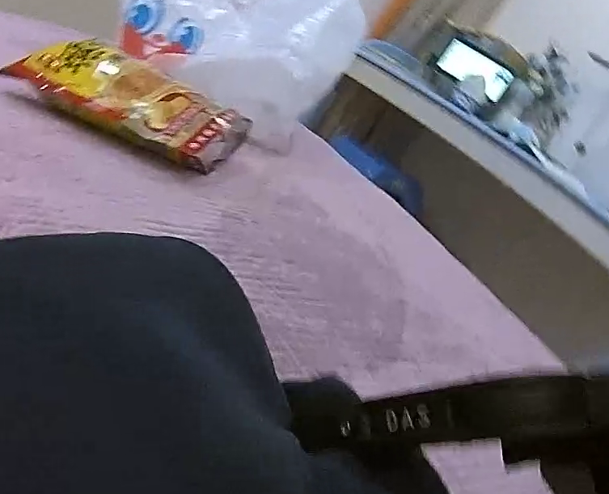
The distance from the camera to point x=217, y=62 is 31.4in.
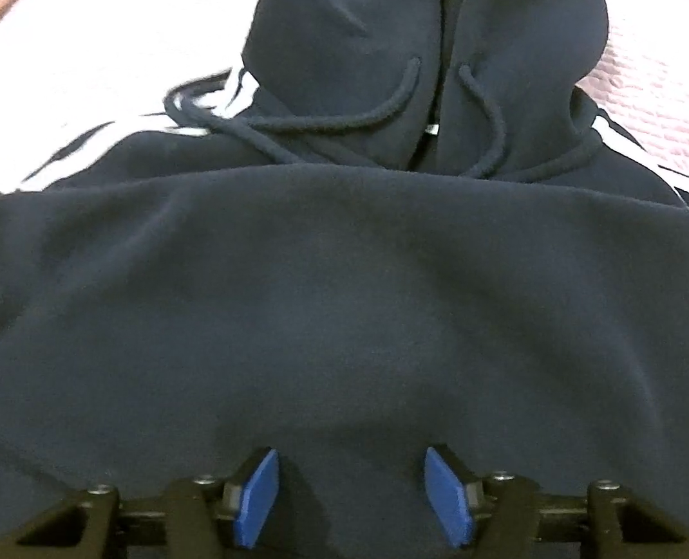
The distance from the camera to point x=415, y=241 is 5.7in.
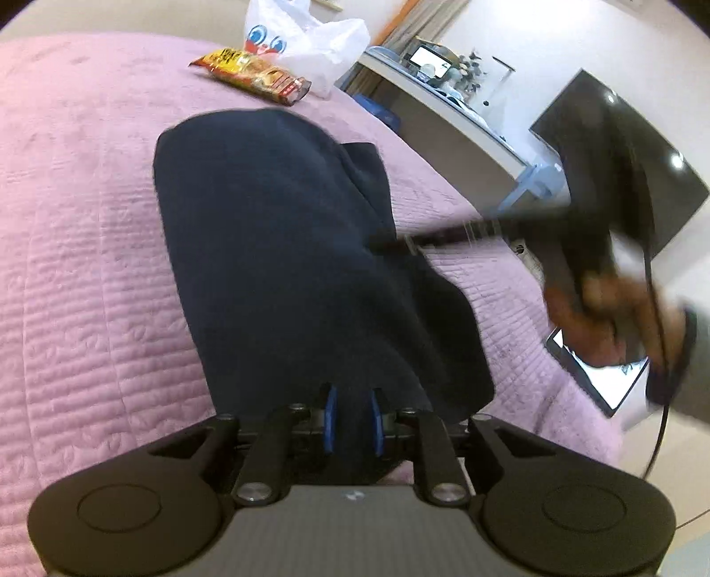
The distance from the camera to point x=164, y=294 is 8.2in.
